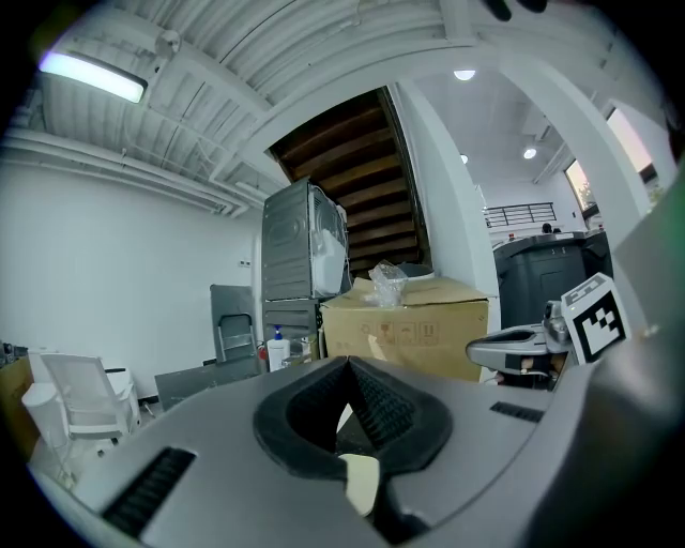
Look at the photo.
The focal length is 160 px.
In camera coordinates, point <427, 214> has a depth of 1.67 m.
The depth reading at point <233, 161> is 1.36 m.
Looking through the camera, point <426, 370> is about 0.40 m away.
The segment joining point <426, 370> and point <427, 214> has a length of 1.75 m.
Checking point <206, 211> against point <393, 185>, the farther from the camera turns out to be point <206, 211>.
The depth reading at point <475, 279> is 0.53 m.
